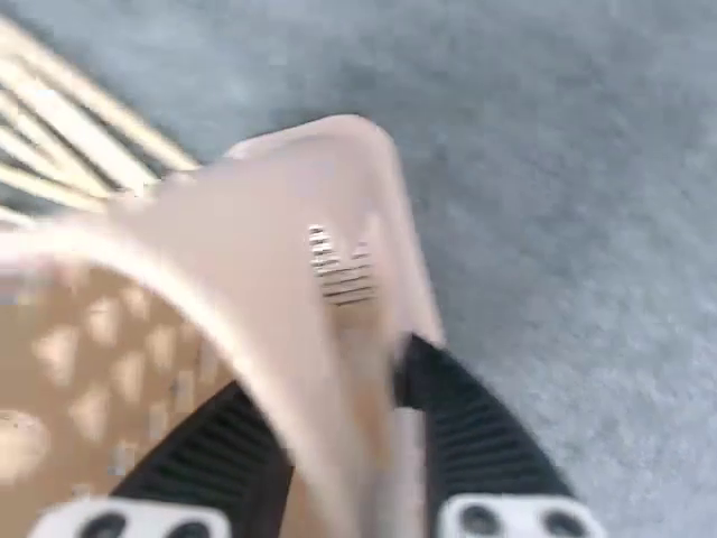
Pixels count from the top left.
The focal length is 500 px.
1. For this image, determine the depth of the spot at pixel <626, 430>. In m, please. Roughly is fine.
0.25
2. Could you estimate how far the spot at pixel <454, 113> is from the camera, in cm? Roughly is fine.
20
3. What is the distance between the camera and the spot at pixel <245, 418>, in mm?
98
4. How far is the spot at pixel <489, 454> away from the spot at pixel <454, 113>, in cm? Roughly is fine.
14
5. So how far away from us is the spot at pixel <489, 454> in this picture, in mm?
91
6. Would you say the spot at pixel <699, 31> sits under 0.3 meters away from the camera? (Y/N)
Y
